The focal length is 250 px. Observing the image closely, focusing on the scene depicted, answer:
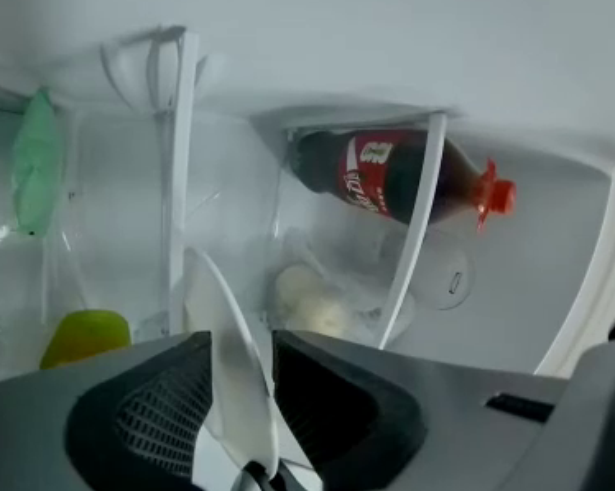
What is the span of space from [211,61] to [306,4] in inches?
3.47

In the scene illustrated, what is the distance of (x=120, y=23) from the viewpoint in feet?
0.211

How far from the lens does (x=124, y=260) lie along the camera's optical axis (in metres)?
0.332

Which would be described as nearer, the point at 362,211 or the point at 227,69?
the point at 227,69

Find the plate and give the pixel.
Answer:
[221,321]

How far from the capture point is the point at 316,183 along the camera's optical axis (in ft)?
1.225

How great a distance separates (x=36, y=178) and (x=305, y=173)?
1.169 ft

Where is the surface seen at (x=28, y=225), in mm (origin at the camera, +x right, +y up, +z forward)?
(-282, 10, 155)

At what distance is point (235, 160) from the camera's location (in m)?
0.373

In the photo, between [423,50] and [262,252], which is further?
[262,252]

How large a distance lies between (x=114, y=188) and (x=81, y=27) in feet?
0.958

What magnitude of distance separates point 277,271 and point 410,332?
10.78 inches

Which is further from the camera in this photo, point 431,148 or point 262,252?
point 262,252

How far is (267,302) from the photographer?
19.61 inches

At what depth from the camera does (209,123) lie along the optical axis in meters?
0.327

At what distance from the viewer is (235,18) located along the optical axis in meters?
0.075

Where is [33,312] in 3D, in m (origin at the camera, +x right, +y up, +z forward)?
(-0.415, -0.127, 0.241)

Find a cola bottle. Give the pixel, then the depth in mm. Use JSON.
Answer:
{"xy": [388, 173], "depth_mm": 245}

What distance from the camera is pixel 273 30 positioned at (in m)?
0.086
